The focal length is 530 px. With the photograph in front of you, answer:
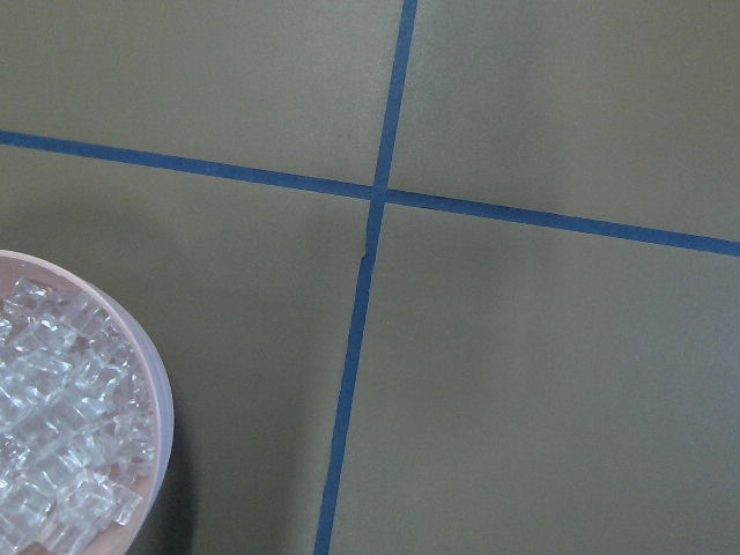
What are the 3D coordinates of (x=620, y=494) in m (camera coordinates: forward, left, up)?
(0.369, -0.172, -0.151)

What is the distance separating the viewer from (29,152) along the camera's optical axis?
38.7 cm

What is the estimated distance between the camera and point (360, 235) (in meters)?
0.38

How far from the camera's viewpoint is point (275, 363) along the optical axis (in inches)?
14.79

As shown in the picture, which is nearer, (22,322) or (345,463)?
(22,322)

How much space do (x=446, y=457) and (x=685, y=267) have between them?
21.5 centimetres

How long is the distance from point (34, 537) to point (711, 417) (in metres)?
0.44

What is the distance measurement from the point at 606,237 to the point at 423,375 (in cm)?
16.3

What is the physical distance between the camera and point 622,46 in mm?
390

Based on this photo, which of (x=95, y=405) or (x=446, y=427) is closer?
(x=95, y=405)

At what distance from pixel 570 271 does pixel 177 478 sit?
1.020 ft

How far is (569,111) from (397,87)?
126 mm

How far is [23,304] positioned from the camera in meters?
0.33

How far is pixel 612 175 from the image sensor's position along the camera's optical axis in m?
0.38

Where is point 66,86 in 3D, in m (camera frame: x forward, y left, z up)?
(0.390, 0.223, 0.139)

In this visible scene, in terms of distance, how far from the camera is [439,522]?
14.48 inches

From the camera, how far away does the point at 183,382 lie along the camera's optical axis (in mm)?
375

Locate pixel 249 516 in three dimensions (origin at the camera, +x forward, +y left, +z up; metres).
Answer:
(0.369, 0.084, -0.166)

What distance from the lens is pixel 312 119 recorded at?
15.25 inches

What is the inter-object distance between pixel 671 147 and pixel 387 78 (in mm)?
210

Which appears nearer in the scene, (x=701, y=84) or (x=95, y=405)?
(x=95, y=405)
